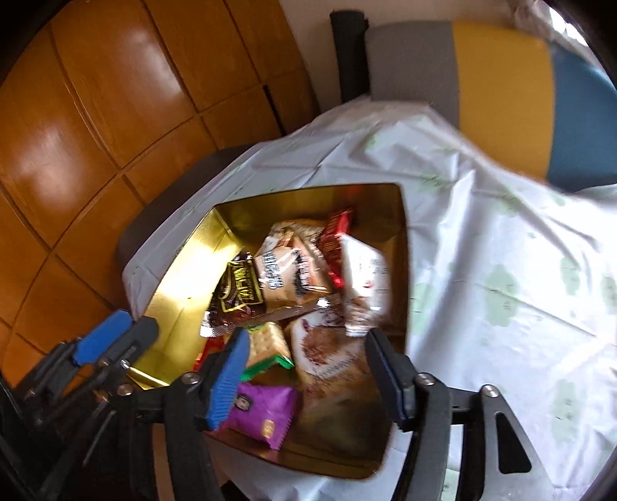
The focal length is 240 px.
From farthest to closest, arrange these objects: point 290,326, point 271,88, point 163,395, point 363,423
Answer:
point 271,88 > point 290,326 > point 363,423 > point 163,395

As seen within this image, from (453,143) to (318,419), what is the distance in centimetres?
53.3

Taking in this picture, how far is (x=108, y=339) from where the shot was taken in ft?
0.394

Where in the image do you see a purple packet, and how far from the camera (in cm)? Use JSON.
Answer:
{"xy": [266, 412], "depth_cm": 15.2}

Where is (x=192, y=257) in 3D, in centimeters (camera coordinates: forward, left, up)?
(30.7, 16.1, 1.6)

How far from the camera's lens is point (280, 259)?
191 mm

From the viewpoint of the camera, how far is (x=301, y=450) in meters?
0.147

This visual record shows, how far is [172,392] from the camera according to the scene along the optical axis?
0.064m

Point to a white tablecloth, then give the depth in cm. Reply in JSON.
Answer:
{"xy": [501, 270], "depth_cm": 18.8}

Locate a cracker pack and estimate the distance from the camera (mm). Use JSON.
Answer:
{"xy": [270, 347], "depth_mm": 171}

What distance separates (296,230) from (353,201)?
0.078 metres

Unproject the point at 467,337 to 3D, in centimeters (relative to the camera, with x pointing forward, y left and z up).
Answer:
(16.6, -14.0, -5.9)

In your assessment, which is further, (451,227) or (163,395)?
(451,227)

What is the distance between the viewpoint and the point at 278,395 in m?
0.163

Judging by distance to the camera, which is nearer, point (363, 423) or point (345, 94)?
point (363, 423)

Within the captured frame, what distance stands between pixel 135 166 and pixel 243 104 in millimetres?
557

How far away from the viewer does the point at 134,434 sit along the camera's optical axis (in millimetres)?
47

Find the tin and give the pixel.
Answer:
(405, 270)

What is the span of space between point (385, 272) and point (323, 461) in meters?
0.161

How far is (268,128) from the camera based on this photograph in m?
1.028

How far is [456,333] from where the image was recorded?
172 millimetres
